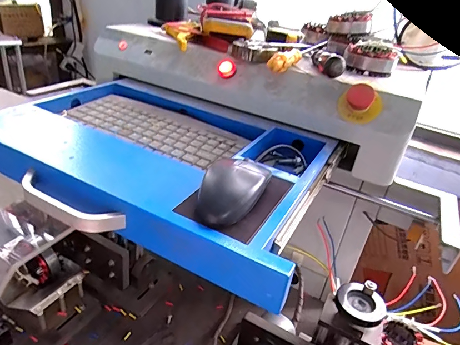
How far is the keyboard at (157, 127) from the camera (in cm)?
53.7
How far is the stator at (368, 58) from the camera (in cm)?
60.4
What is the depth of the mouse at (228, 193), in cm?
34.6
